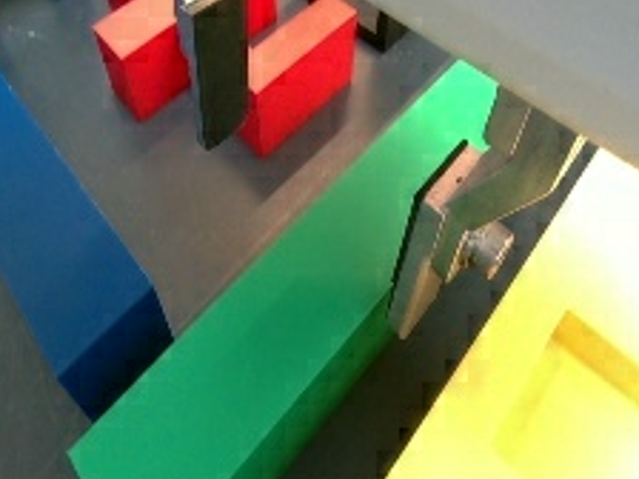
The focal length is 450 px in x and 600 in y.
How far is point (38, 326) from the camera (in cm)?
14.4
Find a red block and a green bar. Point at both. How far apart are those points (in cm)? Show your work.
Red block: pixel (306, 61), depth ≈ 21.2 cm
Green bar: pixel (181, 463), depth ≈ 12.4 cm
Gap in the image plane ≈ 12.5 cm
Depth gap = 21.2 - 12.4 = 8.8 cm
Distance = sqrt(gap in the image plane^2 + depth gap^2) = sqrt(12.5^2 + 8.8^2) = 15.3 cm
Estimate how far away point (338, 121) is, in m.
0.232
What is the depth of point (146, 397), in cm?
13.3
